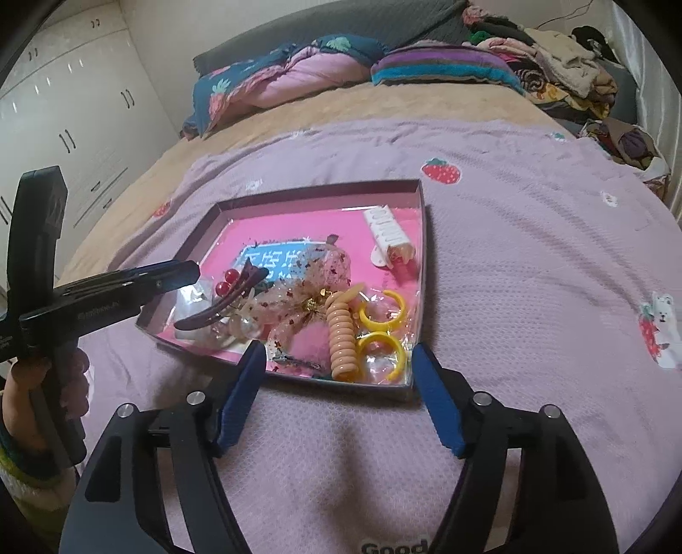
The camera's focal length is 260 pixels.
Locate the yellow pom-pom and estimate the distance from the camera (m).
I don't see any yellow pom-pom in this image.
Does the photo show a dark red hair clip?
Yes.
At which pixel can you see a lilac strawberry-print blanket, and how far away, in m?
(512,277), 0.20 metres
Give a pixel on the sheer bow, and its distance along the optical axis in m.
(299,298), 0.21 metres
